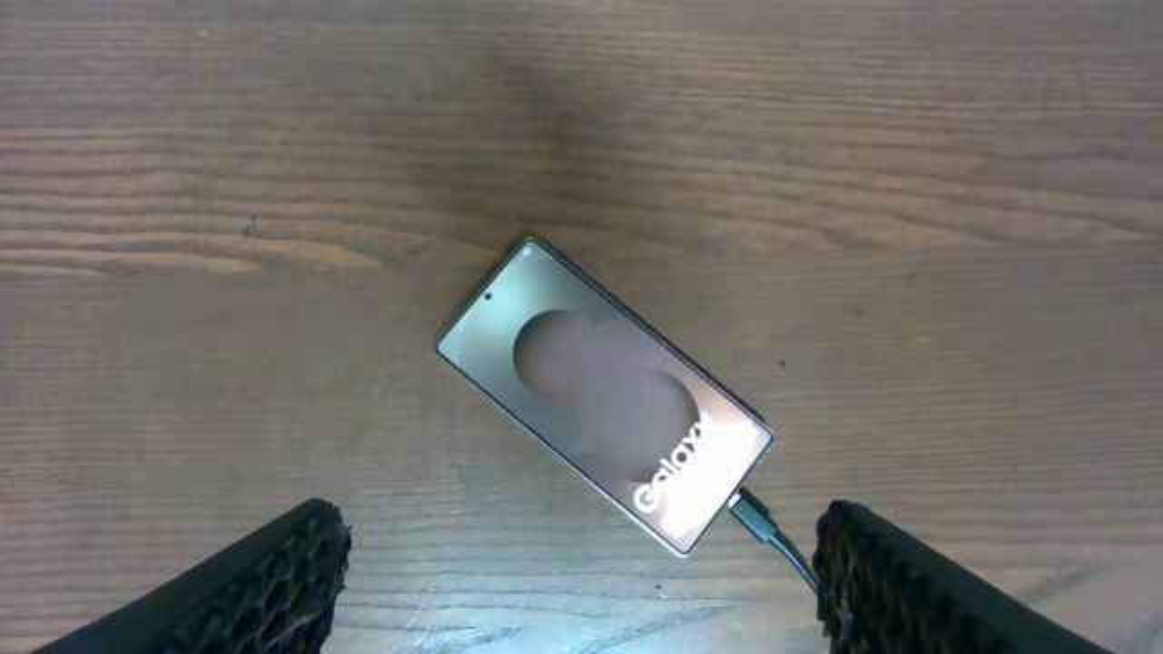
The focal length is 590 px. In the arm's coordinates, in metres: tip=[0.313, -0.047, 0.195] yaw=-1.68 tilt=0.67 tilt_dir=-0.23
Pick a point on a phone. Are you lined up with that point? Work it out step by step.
Phone: pixel (567, 360)
Spot straight below the gripper: (543, 479)
Offset right in the picture ≈ 0.010 m
Offset up in the picture ≈ 0.057 m
Picture right, in the arm's axes = (cos(yaw), sin(yaw)) = (cos(-1.68), sin(-1.68)) = (-0.109, -0.994)
Picture up, in the arm's axes = (-sin(yaw), cos(yaw)) = (0.994, -0.109)
Move = offset right × picture right + offset up × picture up = 0.010 × (-0.109, -0.994) + 0.057 × (0.994, -0.109) = (0.056, -0.016) m
New position = tip + move = (0.313, -0.047) + (0.056, -0.016) = (0.369, -0.063) m
Distance to move = √(0.056² + (-0.016)²) = 0.058 m
Lined up (within 0.02 m)? 0.058 ≥ 0.02, so no
